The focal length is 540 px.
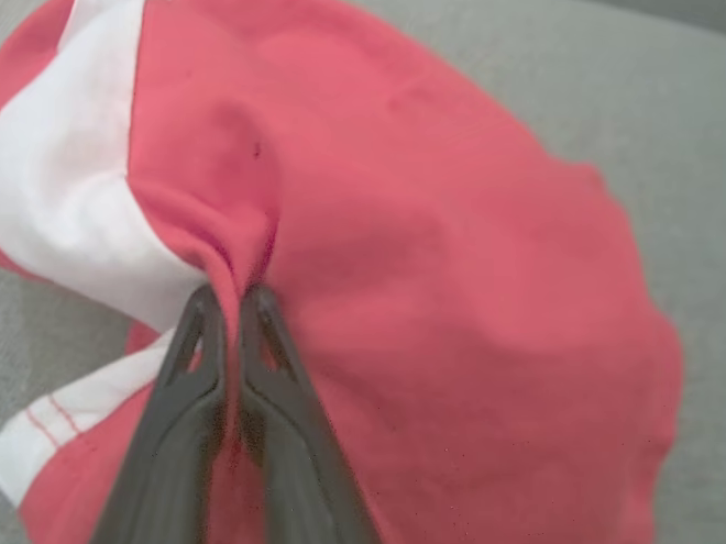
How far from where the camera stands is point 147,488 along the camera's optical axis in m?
0.060

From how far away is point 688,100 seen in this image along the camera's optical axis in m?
0.235

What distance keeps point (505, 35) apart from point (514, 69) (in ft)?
0.071

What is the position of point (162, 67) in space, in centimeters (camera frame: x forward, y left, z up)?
(12.4, 4.9, 5.1)

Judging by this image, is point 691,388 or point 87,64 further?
point 691,388

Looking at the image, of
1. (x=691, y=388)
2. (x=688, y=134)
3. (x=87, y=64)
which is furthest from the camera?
(x=688, y=134)

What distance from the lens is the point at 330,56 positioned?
0.182 metres

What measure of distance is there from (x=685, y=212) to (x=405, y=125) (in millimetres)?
99

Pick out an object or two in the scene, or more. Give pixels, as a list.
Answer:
- red jersey (406, 221)

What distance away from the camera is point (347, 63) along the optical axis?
182 mm

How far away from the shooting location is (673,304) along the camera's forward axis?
183 mm

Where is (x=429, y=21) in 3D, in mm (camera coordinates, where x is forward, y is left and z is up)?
(233, -27, 105)

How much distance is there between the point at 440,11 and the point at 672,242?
127 millimetres

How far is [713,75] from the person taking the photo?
0.247 metres

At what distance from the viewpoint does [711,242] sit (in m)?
0.198

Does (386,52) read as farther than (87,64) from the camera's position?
Yes

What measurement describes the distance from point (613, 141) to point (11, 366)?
0.214 m

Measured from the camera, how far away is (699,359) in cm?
17.6
